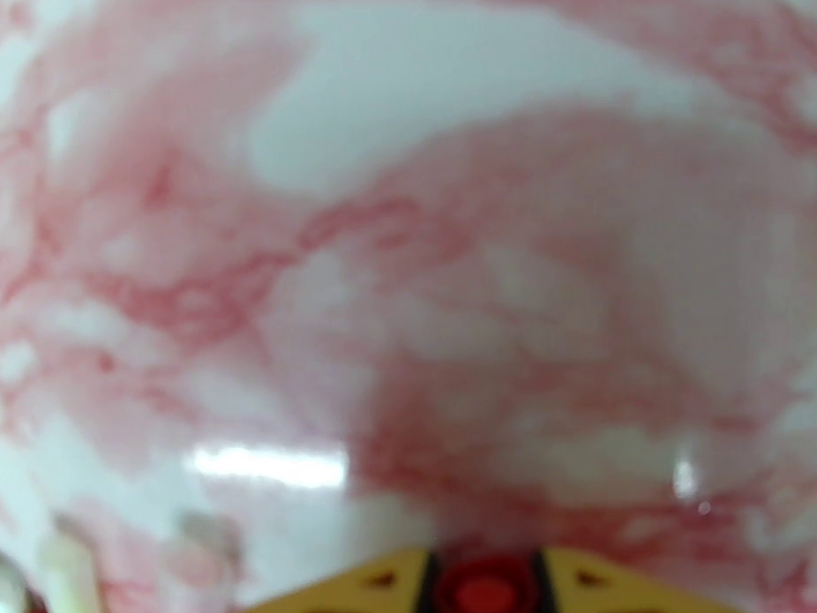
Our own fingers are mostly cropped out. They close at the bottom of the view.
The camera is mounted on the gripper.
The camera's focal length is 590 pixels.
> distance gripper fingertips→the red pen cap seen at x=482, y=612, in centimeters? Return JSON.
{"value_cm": 1.3}
